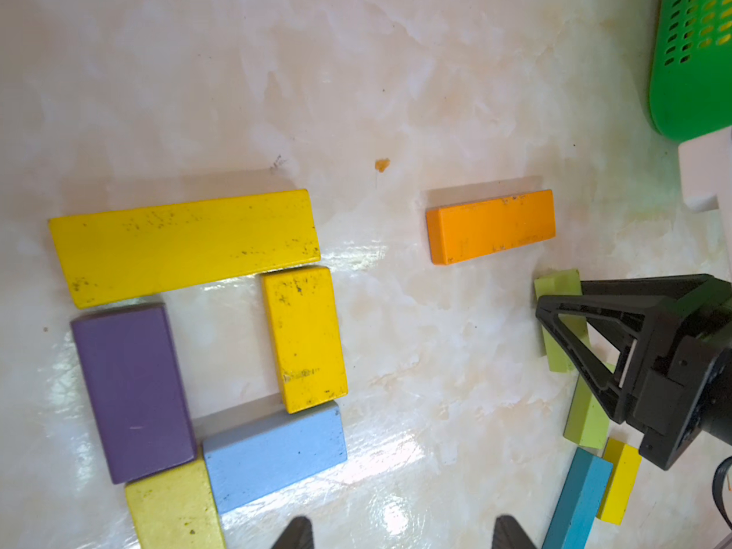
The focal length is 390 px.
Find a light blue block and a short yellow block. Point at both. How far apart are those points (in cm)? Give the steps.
Light blue block: at (259, 456), depth ≈ 17.3 cm
Short yellow block: at (298, 289), depth ≈ 17.3 cm
Offset in the image plane ≈ 7.1 cm
Depth offset = 17.3 - 17.3 = 0.0 cm
Total distance = √(offset in the image plane² + depth offset²) = √(7.1² + 0.0²) = 7.1 cm
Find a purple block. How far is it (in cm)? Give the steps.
Pixel: (124, 340)
Edge pixels: (116, 310), (158, 471)
Size in the image = √((158 - 116)² + (471 - 310)²) = 166 px
Actual size ≈ 6.0 cm
Distance = focal length × actual size / size in the image = 390 × 6.0 / 166 = 14.1 cm
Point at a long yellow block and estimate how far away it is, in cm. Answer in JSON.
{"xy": [132, 253], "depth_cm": 14.2}
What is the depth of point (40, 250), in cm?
14.1
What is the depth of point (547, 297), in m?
0.244
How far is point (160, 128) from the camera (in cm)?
15.4
